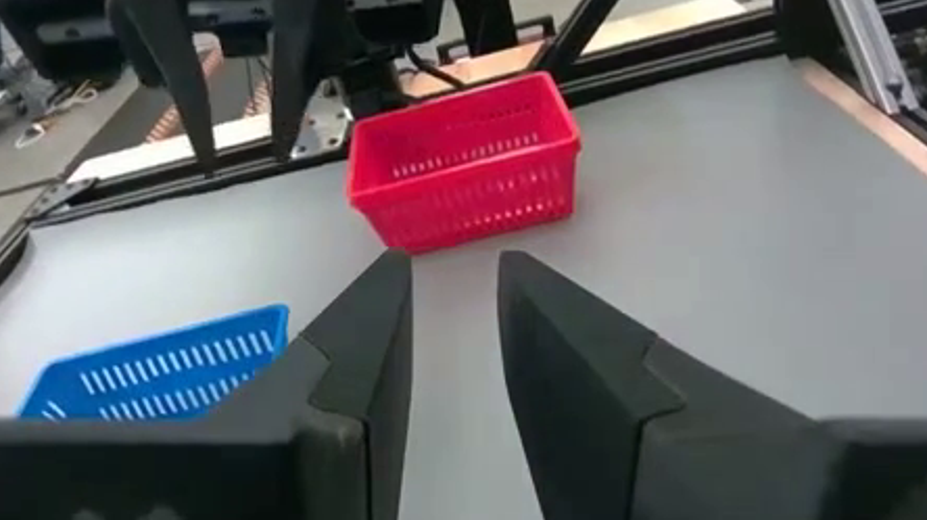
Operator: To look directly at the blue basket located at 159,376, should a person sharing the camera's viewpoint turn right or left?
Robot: Left.
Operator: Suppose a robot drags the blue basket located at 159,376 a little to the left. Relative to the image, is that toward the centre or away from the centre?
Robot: Away from the centre.
